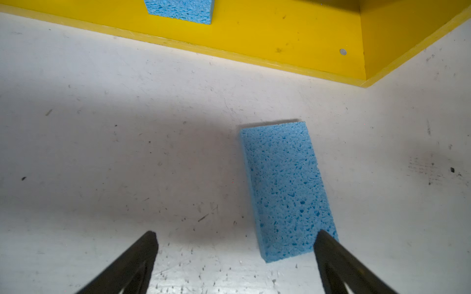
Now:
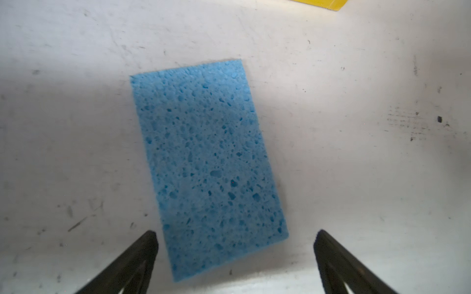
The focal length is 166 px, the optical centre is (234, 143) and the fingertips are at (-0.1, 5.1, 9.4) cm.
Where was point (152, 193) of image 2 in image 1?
[249, 202]
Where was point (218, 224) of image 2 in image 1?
[293, 228]
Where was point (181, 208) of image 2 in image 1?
[271, 214]
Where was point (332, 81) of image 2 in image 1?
[364, 136]
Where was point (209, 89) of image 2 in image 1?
[286, 139]
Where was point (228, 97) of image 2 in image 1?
[298, 145]
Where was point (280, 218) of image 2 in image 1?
[333, 230]
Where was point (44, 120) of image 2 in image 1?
[187, 151]
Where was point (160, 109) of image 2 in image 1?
[258, 150]
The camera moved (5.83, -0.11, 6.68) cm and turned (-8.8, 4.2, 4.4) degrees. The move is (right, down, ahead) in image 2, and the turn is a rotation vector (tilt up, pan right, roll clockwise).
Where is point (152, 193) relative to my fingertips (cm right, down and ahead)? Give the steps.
Same point in image 1: (249, 202)
Lens distortion: small
Corrected for the turn = (249, 202) rotated by (8.8, -4.2, -4.4) degrees = (240, 174)
Parallax in x = 240 − 152 = 88 px
Pixels from centre = 240 − 234 = 6 px
Depth = (focal length × move right − pixels from centre × move ahead) / parallax = (166 × 5.83 − 6 × 6.68) / 88 = (967.78 − 40.08) / 88 = 927.7 / 88 = 10.5 cm
Right of the camera ≈ -5.2 cm
Down from the camera ≈ 3.0 cm
Offset = (right, down, depth) − fingertips = (-5.2, 3.0, 10.5) − (-0.1, 5.1, 9.4) = (-5.1, -2.1, 1.1) cm
Would the fingertips close on that exact spot? no
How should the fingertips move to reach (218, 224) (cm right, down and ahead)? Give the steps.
Same point in image 1: (293, 228)
Lens distortion: small
Corrected for the turn = (293, 228) rotated by (8.8, -4.2, -4.4) degrees = (281, 193)
Parallax in x = 281 − 218 = 63 px
Pixels from centre = 281 − 234 = 47 px
Depth = (focal length × move right − pixels from centre × move ahead) / parallax = (166 × 5.83 − 47 × 6.68) / 63 = (967.78 − 313.96) / 63 = 653.82 / 63 = 10.4 cm
Right of the camera ≈ -1.0 cm
Down from the camera ≈ 4.8 cm
Offset = (right, down, depth) − fingertips = (-1.0, 4.8, 10.4) − (-0.1, 5.1, 9.4) = (-0.9, -0.3, 1.0) cm
Would the fingertips close on that exact spot? maybe
